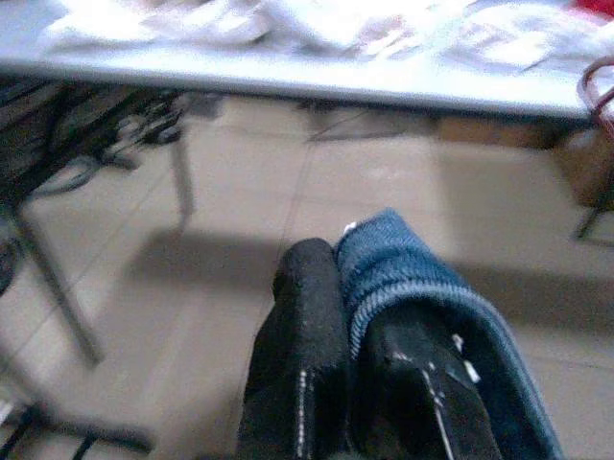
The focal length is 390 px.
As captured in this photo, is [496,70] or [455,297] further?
[496,70]

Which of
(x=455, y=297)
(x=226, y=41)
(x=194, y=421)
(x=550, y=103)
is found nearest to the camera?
(x=455, y=297)

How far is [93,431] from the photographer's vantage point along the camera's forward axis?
76.8 cm

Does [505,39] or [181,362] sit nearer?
[505,39]

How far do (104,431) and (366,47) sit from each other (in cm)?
83.6

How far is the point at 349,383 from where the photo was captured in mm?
59

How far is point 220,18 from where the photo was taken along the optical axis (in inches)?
17.40

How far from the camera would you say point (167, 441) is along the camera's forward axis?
2.583ft

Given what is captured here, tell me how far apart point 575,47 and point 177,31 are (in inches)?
17.14

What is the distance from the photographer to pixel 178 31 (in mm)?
432

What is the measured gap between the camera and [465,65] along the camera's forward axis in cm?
42.0

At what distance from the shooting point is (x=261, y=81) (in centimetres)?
36.3

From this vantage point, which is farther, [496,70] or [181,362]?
[181,362]

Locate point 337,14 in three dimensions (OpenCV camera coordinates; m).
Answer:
(0.030, -0.240, 0.429)

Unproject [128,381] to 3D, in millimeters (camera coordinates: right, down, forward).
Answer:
(-408, 338, 870)

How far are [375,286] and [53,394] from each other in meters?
1.033

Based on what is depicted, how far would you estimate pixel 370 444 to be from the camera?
0.207ft

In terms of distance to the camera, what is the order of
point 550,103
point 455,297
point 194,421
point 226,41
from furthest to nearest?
point 194,421
point 226,41
point 550,103
point 455,297

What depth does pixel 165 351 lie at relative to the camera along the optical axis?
925 millimetres

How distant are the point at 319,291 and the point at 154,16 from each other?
19.07 inches

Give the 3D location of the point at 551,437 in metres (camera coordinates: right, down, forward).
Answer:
(0.040, 0.034, 0.064)

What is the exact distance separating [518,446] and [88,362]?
103.6 cm
